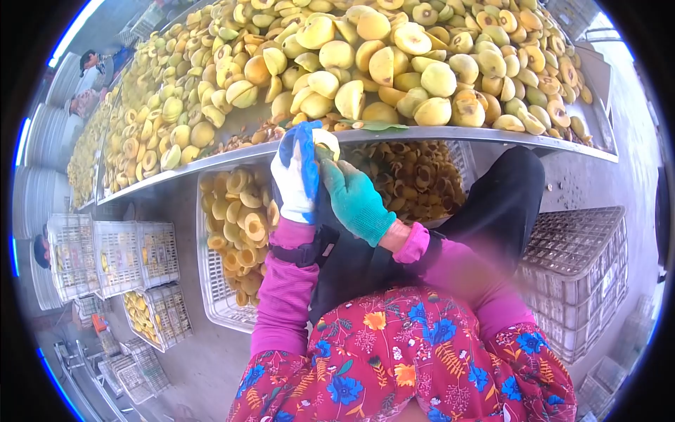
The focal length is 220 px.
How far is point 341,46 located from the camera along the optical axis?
30.2cm

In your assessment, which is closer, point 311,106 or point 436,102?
point 436,102

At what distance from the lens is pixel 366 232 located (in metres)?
0.255

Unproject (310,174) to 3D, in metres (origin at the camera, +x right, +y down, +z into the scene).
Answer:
(-0.040, -0.050, 0.259)

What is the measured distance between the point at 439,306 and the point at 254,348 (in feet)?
0.862

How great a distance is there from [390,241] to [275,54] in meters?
0.412

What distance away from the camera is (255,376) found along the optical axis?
191mm

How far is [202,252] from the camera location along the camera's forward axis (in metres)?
0.594

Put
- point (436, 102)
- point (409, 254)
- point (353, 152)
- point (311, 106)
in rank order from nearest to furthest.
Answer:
1. point (409, 254)
2. point (436, 102)
3. point (311, 106)
4. point (353, 152)

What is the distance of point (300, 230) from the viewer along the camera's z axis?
0.281 metres

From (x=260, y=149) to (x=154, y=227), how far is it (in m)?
0.959

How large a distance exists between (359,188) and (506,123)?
30.3 centimetres

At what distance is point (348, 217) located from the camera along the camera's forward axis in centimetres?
25.5

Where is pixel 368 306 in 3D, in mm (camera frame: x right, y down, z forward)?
(34, 123, 273)

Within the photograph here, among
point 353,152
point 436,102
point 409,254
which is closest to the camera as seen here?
point 409,254

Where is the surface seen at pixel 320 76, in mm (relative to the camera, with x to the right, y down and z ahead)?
(-40, -239, 314)

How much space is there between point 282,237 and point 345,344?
15.9 cm

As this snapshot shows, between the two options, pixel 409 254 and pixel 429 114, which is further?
pixel 429 114

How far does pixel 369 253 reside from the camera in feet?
1.244

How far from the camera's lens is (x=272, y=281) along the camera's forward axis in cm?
29.0

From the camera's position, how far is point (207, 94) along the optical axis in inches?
15.37

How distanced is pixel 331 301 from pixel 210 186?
0.545 metres

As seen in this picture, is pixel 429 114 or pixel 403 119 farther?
pixel 403 119
